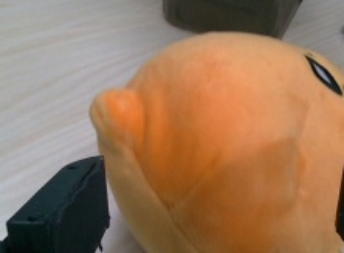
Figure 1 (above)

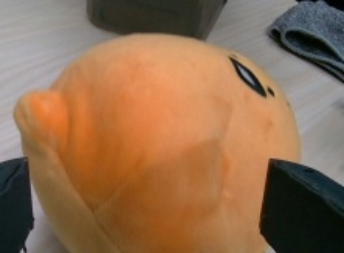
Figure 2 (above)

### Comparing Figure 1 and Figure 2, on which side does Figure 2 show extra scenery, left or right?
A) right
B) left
A

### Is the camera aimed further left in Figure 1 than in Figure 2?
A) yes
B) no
A

